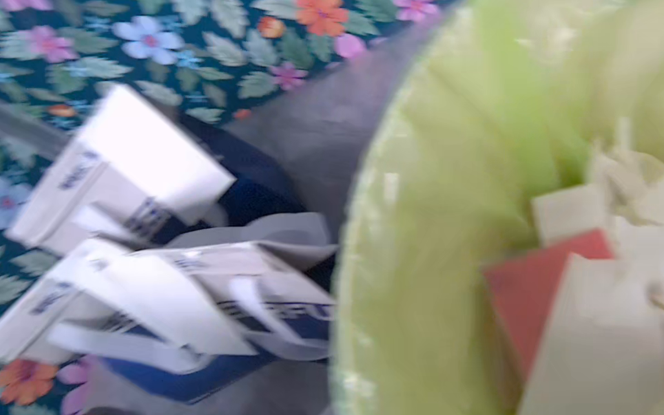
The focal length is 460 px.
the point at (516,215) range from camera ... 27.3 centimetres.
viewer distance to the point at (200,158) ... 51.9 centimetres.
estimated depth of the point at (512,151) ... 25.3 centimetres.
the point at (408,208) camera depth ... 20.8 centimetres.
depth at the point at (309,44) ... 73.2 centimetres.
Euclidean the point at (309,44)–the point at (512,151) ... 53.9 centimetres.
